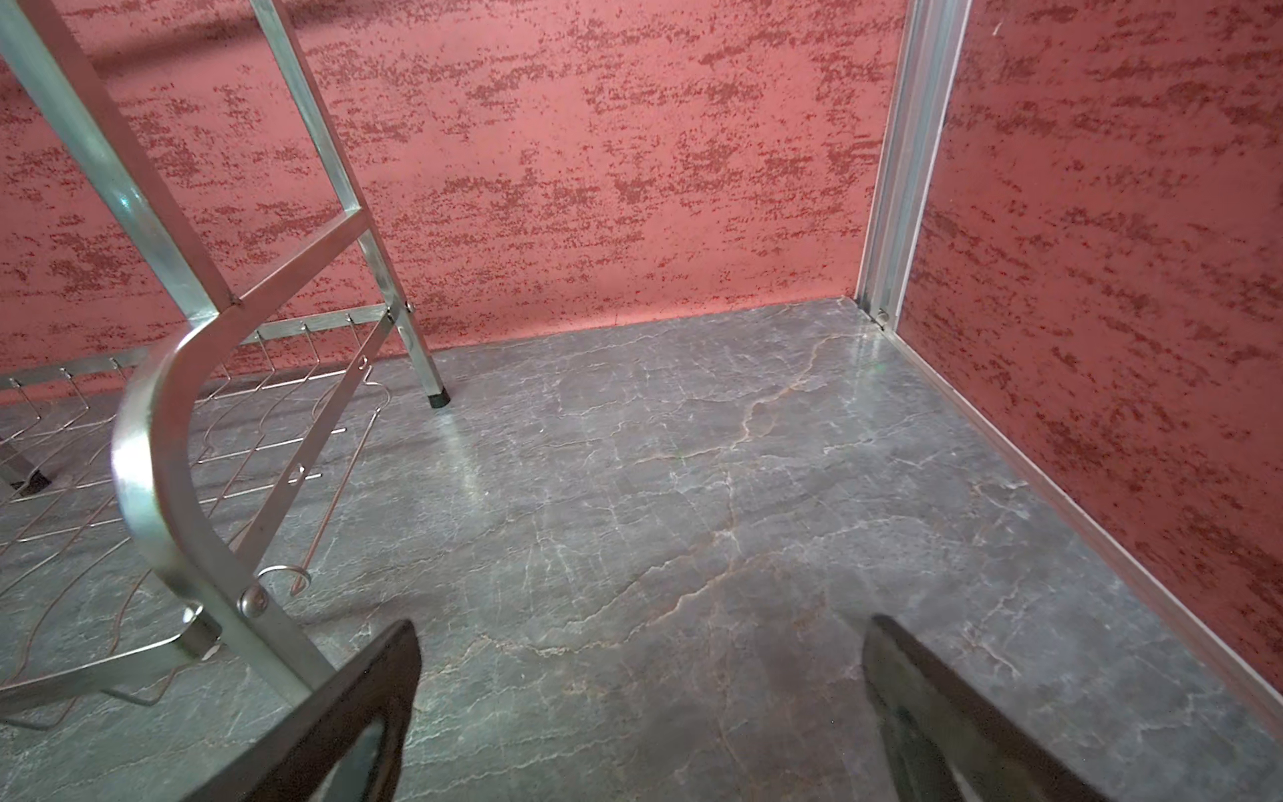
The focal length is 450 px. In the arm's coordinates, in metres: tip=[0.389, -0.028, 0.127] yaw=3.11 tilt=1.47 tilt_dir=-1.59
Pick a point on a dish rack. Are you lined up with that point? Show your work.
Dish rack: at (158, 488)
Going straight down, the gripper lands: below the image
Offset right in the image ≈ -0.135 m
Offset up in the image ≈ 0.045 m
Image right, in the arm's axes = (cos(yaw), sin(yaw)) = (cos(3.11), sin(3.11)) = (-1.000, 0.032)
Image up, in the arm's axes = (-sin(yaw), cos(yaw)) = (-0.032, -1.000)
Move = offset right × image right + offset up × image up = -0.135 × (-1.000, 0.032) + 0.045 × (-0.032, -1.000) = (0.134, -0.049) m
Goal = tip + move = (0.389, -0.028) + (0.134, -0.049) = (0.523, -0.077) m
Distance to move = √(0.134² + (-0.049)²) = 0.143 m
Lined up (within 0.02 m)? 0.143 ≥ 0.02, so no
